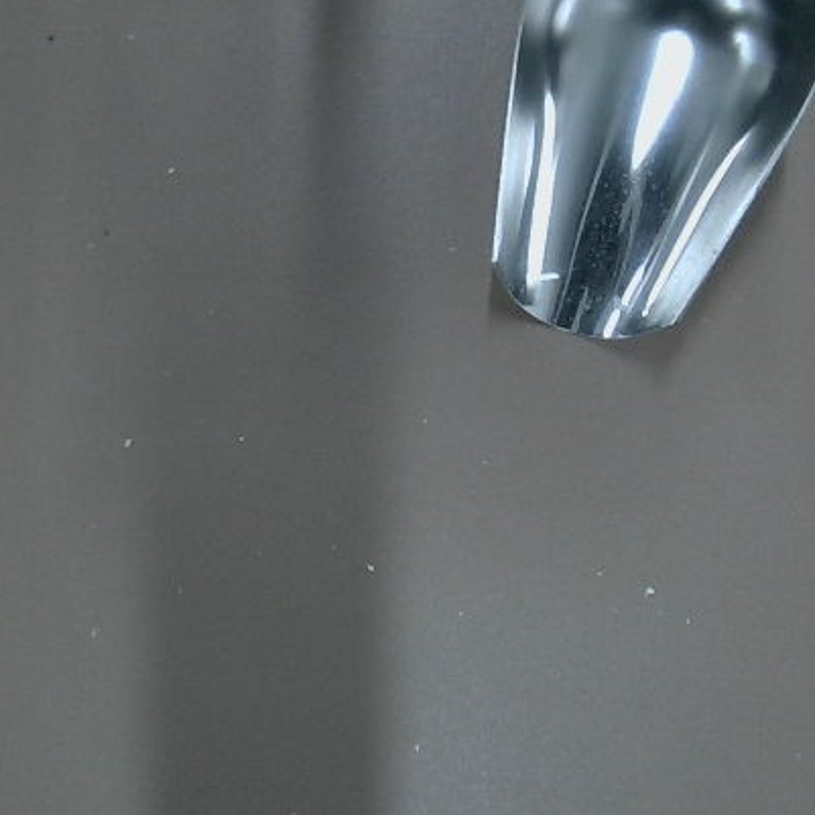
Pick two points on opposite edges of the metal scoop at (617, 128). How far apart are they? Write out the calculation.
Physical size ≈ 9.1 cm
Edges: (507, 112), (783, 152)
Apparent size = √((783 − 507)² + (152 − 112)²) = 279 px
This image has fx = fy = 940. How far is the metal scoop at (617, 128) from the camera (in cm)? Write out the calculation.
Distance = focal length × physical size ÷ apparent size = 940 × 9.1 ÷ 279 = 30.7 cm
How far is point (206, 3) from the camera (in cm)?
34.9
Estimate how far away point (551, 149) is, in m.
0.317
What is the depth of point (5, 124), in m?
0.355
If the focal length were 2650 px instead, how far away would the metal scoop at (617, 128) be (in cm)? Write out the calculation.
Distance = focal length × physical size ÷ apparent size = 2650 × 9.1 ÷ 279 = 86.4 cm
